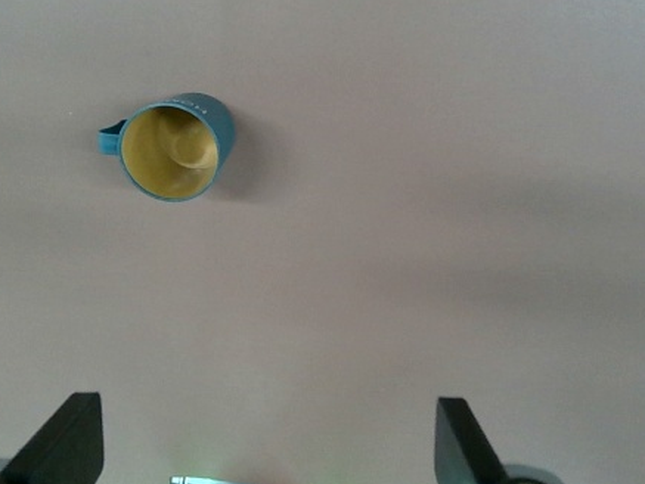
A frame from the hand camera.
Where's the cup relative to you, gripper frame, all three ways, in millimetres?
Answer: 122 mm left, 67 mm up, 403 mm forward.
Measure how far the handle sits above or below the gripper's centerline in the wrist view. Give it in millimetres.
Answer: 80 mm up.
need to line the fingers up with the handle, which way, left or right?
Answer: Left.
